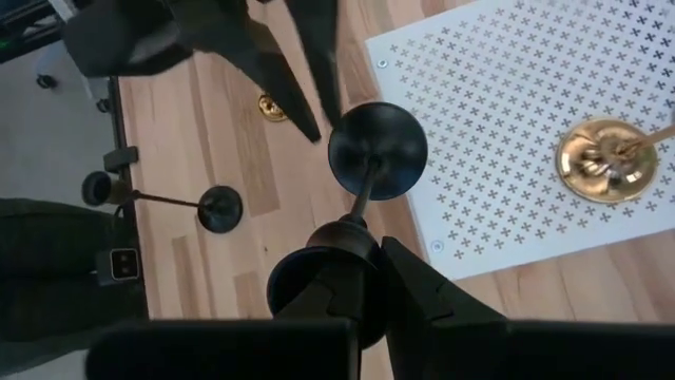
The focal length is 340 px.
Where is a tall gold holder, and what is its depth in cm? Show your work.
Pixel: (605, 170)
Edges: (606, 119), (606, 203)
Size in the image = 203 - 119 = 84 px
Physical size ≈ 6.5 cm
Distance = focal length * physical size / size in the image = 340 * 6.5 / 84 = 26.3 cm
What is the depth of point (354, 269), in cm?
7.9
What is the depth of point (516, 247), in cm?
26.6
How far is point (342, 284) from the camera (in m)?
0.071
